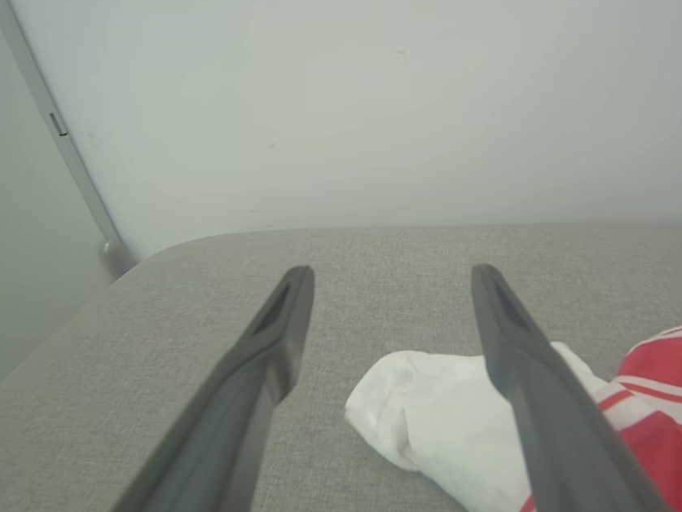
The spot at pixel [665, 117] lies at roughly 456 millimeters from the camera.
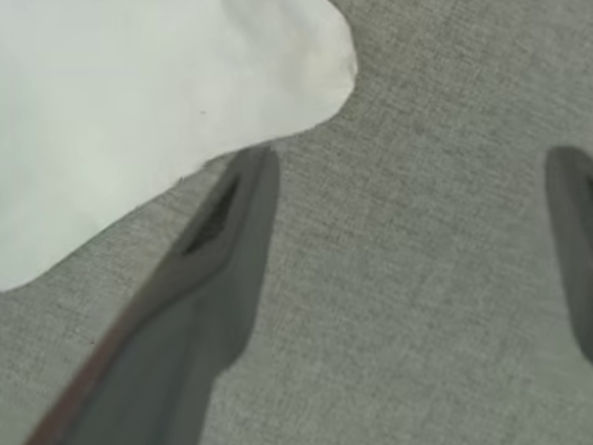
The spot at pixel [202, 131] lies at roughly 181 millimeters from the camera.
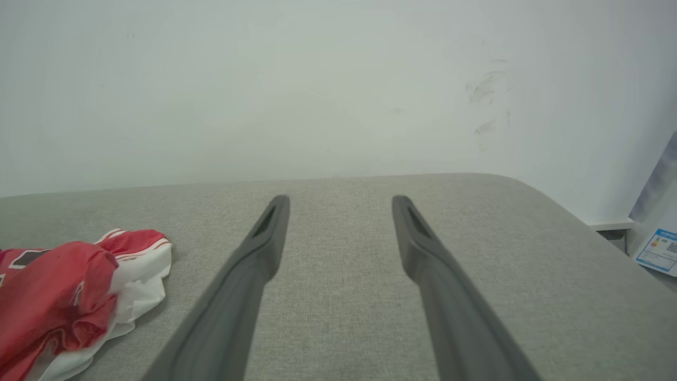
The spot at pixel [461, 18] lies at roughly 489 millimeters from the camera.
